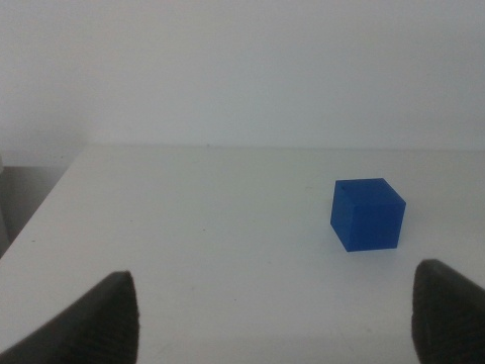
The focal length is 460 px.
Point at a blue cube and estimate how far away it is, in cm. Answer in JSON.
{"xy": [368, 213], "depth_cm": 42.2}
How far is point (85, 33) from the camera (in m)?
0.588
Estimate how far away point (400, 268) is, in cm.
42.7
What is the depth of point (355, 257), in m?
0.439
